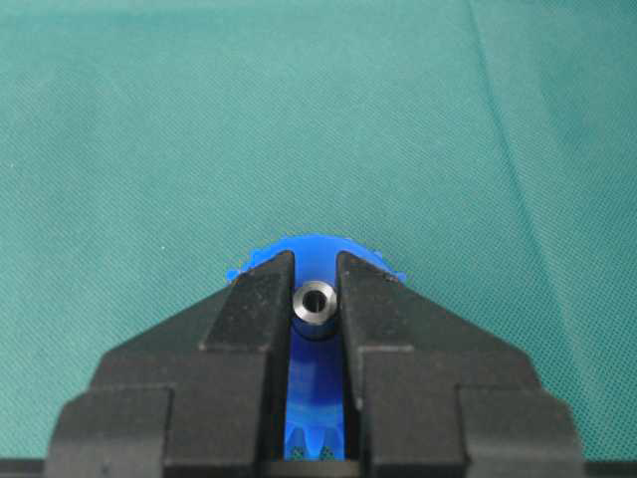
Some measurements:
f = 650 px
Q: Estimate the distance between the camera and the shaft at pixel 316,304.
Options: 7.4 centimeters | 15.9 centimeters
A: 15.9 centimeters
Q: Need to know how much deeper point 330,336 is than point 202,343.
Options: 10.0 centimeters | 6.4 centimeters
A: 6.4 centimeters
Q: What depth would a depth sensor at the camera report for point 222,393?
Options: 3.5 centimeters | 8.4 centimeters | 5.4 centimeters
A: 8.4 centimeters
